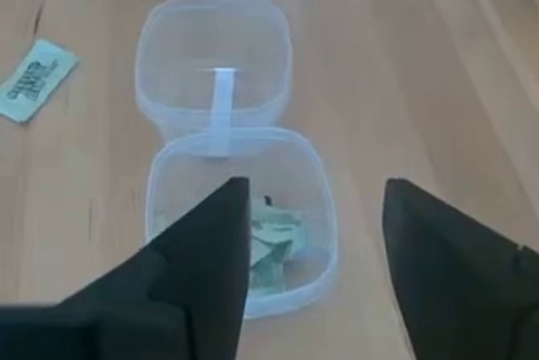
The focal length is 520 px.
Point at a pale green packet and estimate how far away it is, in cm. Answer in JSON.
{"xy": [20, 96], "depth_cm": 33.9}
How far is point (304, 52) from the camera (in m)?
0.368
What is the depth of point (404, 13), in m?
0.392
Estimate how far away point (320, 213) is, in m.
0.292
